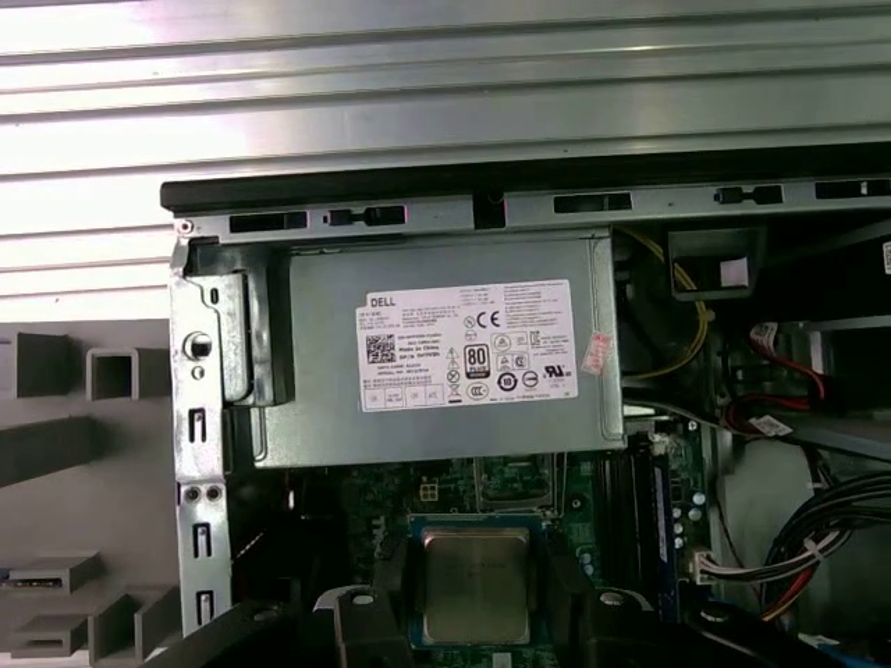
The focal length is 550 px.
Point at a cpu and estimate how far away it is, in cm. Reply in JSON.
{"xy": [476, 586], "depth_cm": 14.9}
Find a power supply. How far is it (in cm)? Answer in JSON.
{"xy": [446, 350], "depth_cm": 19.8}
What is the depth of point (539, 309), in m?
0.198
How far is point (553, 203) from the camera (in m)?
0.190
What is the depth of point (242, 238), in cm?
18.9
